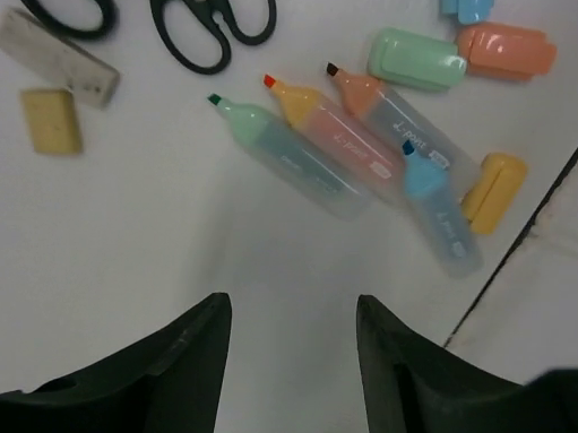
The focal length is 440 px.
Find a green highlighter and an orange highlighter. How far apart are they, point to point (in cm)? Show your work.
Green highlighter: pixel (404, 58), depth ≈ 20.9 cm
Orange highlighter: pixel (311, 112), depth ≈ 22.5 cm
Difference in the image plane ≈ 4.9 cm
Depth difference = 22.5 - 20.9 = 1.6 cm
Total distance = sqrt(difference in the image plane^2 + depth difference^2) = sqrt(4.9^2 + 1.6^2) = 5.2 cm
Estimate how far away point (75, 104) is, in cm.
23.3
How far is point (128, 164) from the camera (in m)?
0.249
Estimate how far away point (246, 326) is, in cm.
30.3
